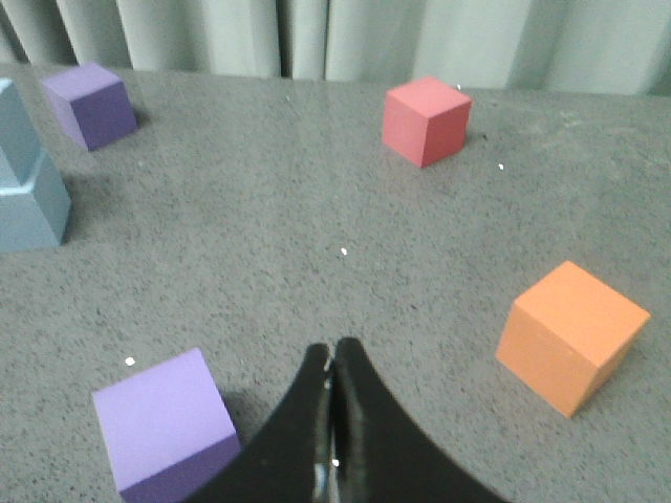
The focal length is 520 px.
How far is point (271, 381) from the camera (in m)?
0.355
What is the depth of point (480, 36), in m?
0.624
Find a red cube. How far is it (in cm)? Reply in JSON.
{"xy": [425, 110], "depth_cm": 49.8}
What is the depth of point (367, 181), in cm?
51.5
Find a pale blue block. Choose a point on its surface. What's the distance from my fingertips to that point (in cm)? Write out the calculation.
Where the fingertips would meet: at (345, 381), depth: about 11.7 cm
Pale blue block: at (36, 206), depth: about 41.5 cm
Ahead = object depth - fingertip depth = 41.5 - 11.7 = 29.8 cm
Right of the fingertips: about -23.9 cm
Down from the fingertips: about -5.8 cm
Distance = sqrt(ahead^2 + right^2 + down^2) = sqrt(29.8^2 + (-23.9)^2 + (-5.8)^2) = 38.6 cm
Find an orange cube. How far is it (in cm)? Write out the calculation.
Location: (571, 329)
Opposite edges: (527, 385), (603, 283)
Apparent span = sqrt((603 - 527)^2 + (385 - 283)^2) = 127 px
True span: about 8.3 cm
Depth = focal length * true span / apparent span = 520 * 8.3 / 127 = 34.0 cm
